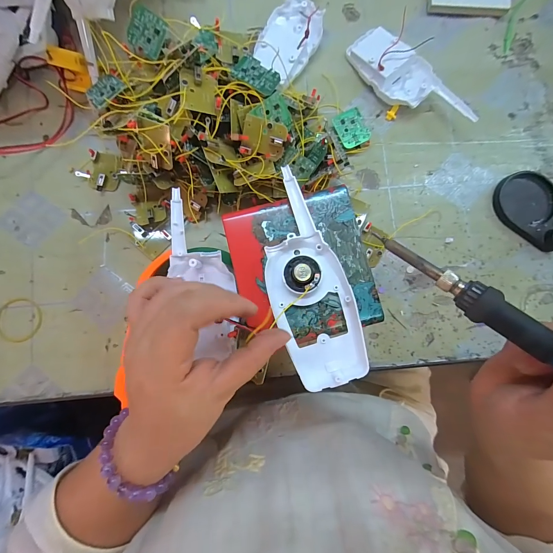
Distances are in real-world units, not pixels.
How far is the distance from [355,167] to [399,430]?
0.31 meters

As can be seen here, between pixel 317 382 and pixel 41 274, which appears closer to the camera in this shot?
pixel 317 382

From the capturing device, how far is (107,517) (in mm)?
225

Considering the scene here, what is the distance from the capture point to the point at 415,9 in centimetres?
35.9

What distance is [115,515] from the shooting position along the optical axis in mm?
229

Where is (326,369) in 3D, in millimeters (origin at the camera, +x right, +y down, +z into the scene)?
(37, 69, 212)

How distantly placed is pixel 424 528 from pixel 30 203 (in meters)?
0.47

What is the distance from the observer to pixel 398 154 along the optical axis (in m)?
0.34

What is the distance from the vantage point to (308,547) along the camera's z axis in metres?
0.17

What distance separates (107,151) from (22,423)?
0.40m

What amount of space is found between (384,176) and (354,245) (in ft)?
0.50

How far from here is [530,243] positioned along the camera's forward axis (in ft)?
1.06

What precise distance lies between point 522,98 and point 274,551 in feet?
1.68

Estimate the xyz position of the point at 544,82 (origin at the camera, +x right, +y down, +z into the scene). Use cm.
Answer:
(32.5, -23.5, 34.5)

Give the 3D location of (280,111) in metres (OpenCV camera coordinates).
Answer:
(0.005, -0.164, 0.287)

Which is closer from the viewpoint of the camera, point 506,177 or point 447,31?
point 506,177

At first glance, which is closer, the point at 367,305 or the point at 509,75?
the point at 367,305

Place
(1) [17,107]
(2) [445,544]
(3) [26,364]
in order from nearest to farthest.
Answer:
1. (2) [445,544]
2. (3) [26,364]
3. (1) [17,107]

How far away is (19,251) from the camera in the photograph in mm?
326

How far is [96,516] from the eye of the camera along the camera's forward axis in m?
0.22

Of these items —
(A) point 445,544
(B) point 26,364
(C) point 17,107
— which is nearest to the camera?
(A) point 445,544

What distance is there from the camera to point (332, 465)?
0.22 meters

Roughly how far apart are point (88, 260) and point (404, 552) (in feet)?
1.22
